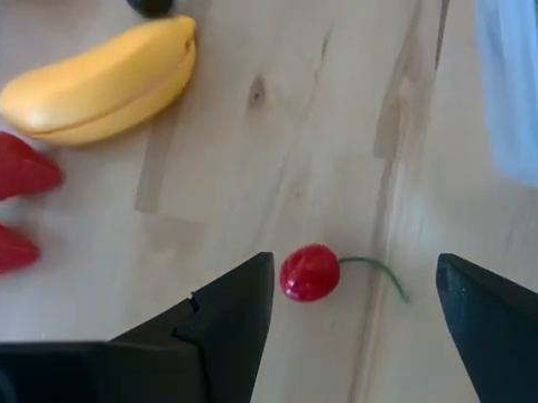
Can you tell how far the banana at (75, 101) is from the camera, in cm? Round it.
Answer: roughly 15 cm
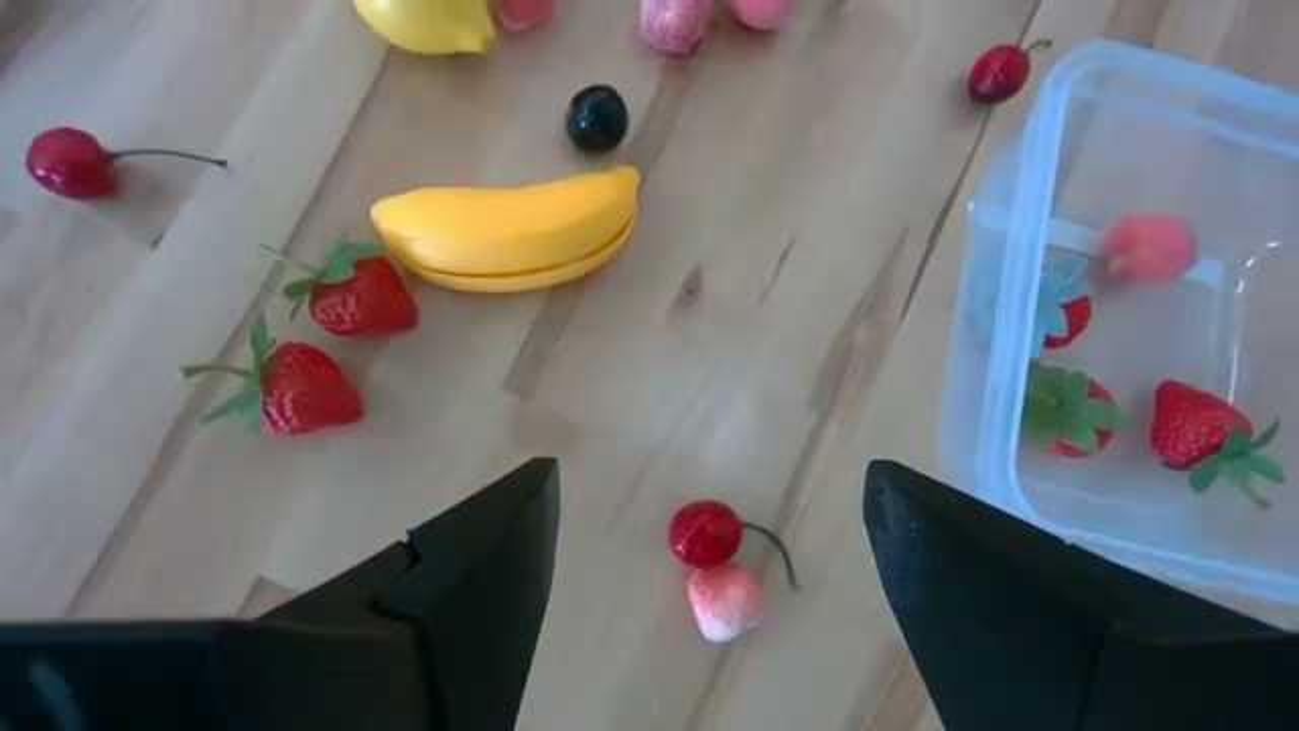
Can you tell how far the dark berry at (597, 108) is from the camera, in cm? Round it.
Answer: roughly 24 cm
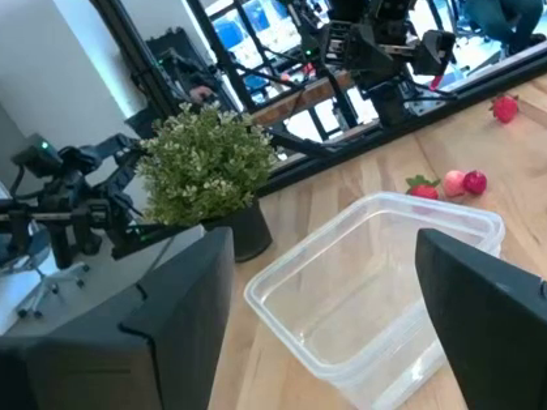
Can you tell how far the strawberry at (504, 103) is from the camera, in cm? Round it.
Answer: roughly 60 cm
